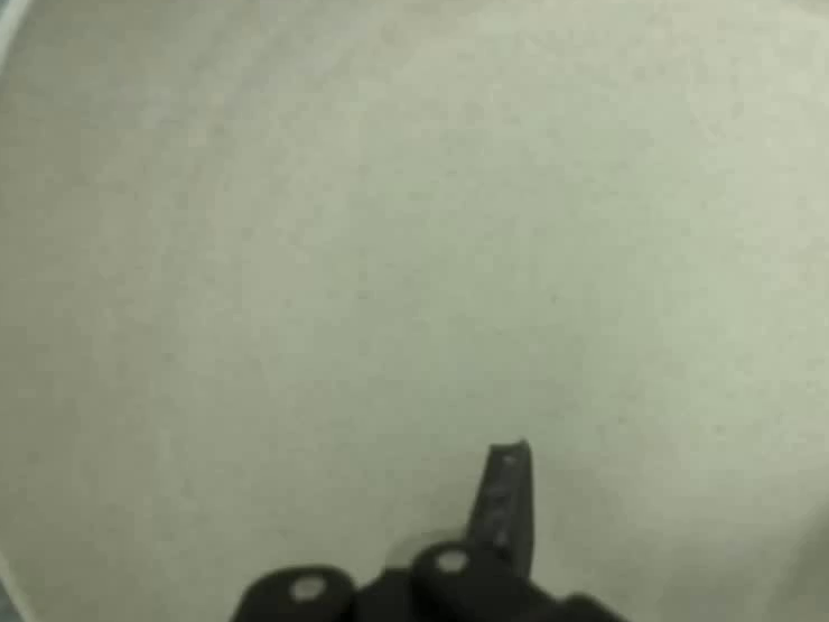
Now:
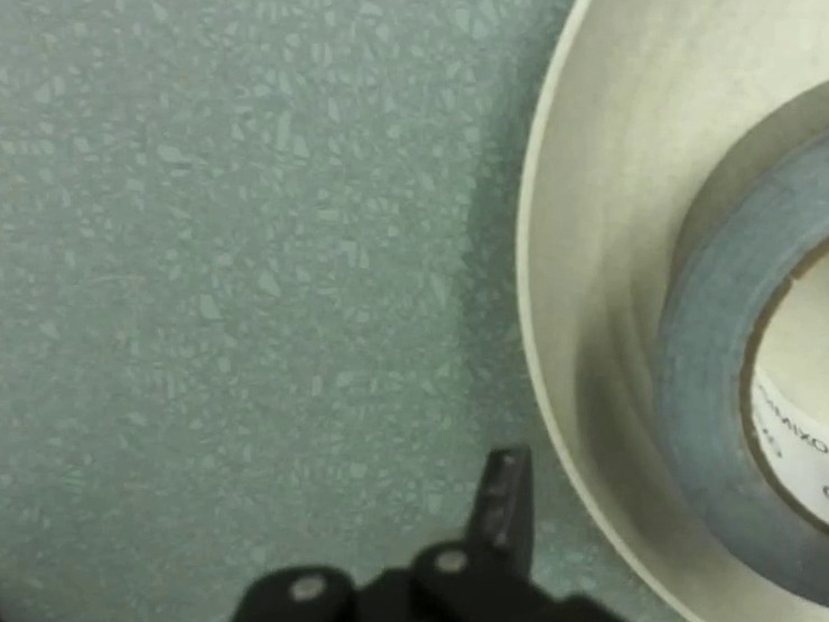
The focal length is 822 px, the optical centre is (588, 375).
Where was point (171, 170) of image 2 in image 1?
out of view
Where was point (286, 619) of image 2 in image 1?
on the gripper
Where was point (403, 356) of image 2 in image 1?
out of view
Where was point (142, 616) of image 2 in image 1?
out of view
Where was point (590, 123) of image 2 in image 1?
[74, 203]
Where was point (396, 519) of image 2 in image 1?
out of view
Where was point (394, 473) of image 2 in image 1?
out of view
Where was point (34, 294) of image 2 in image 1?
out of view
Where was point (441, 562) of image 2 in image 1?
on the gripper
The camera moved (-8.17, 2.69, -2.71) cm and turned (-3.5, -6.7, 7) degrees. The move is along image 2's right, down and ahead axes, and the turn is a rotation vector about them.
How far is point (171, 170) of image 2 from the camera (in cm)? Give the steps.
Same point in image 1: out of view, so can't triangulate
Estimated depth ≈ 22.6 cm
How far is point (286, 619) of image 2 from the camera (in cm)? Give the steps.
Same point in image 1: it moves with the camera, so can't triangulate
Estimated depth ≈ 10.2 cm
